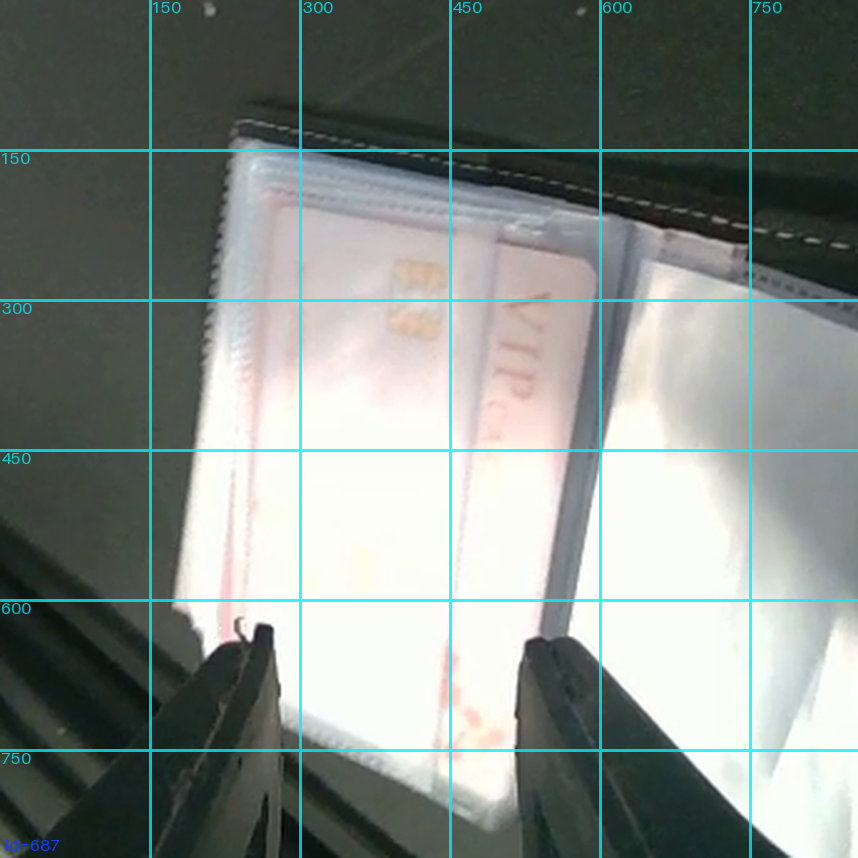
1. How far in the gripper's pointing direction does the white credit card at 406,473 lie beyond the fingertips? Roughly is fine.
approximately 0.05 metres
